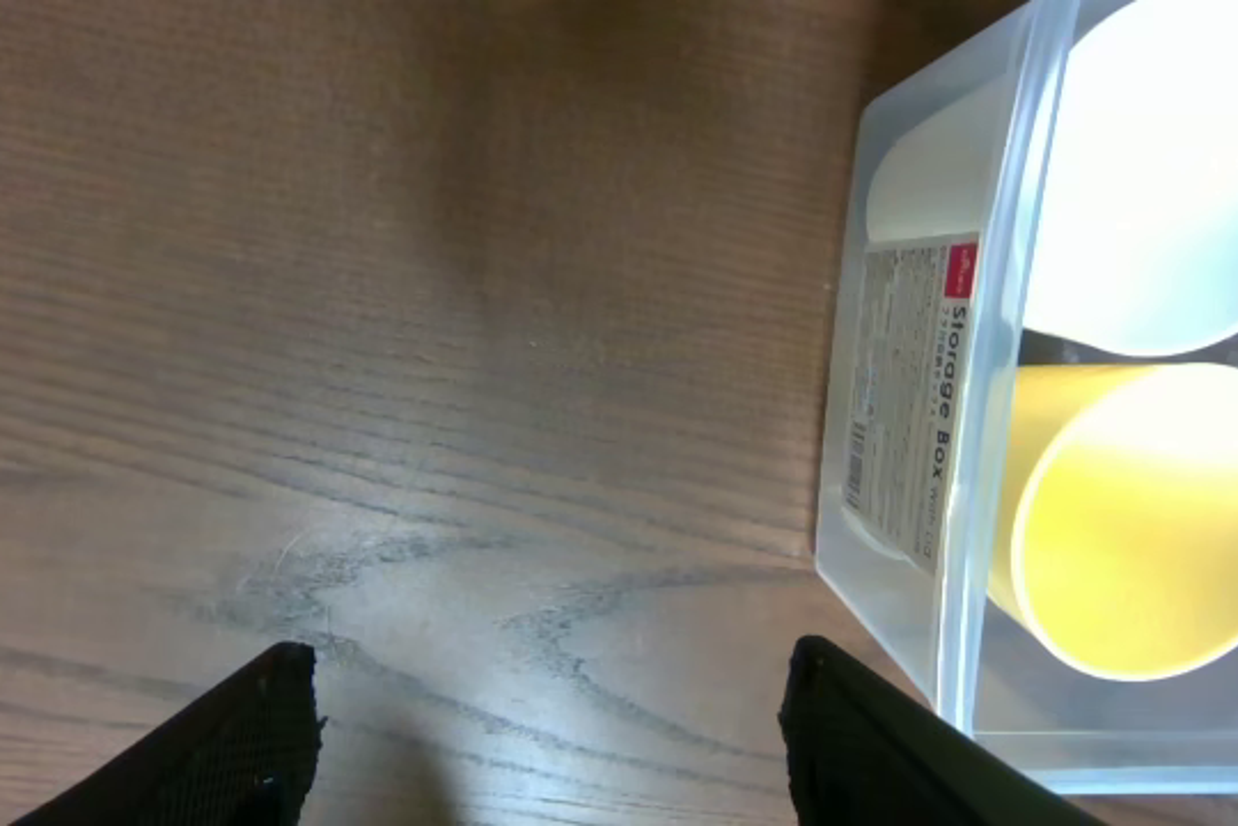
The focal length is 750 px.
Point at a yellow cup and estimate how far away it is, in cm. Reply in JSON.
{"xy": [1129, 551], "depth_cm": 19.9}
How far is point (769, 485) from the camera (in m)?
0.259
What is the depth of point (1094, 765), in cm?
18.4
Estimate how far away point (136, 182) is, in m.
0.225
